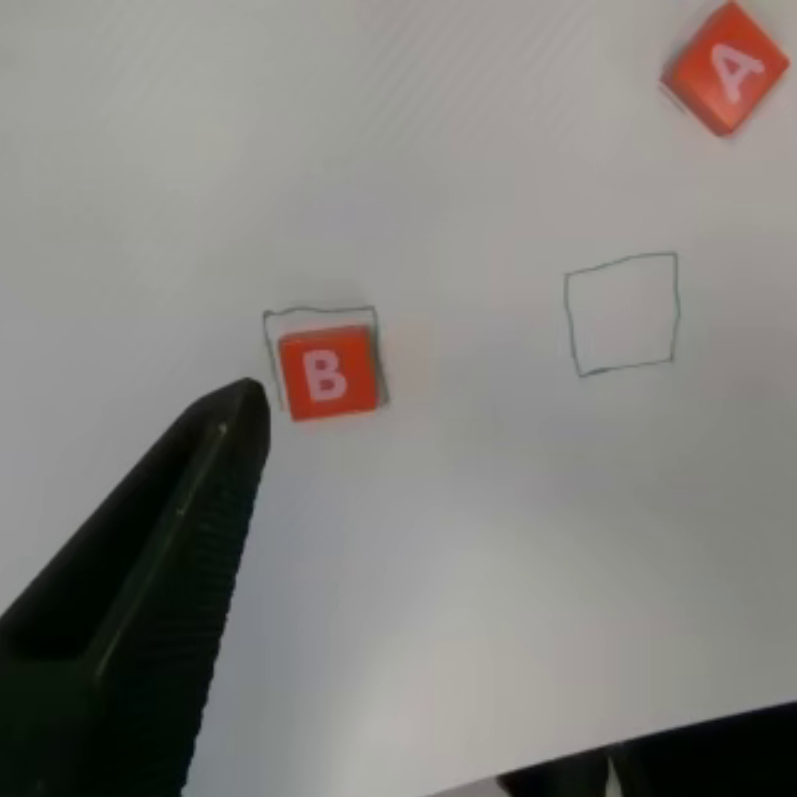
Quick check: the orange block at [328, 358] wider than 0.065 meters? no
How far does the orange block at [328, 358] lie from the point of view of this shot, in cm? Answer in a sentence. The camera is separated from the orange block at [328, 358] by 27.7 centimeters.
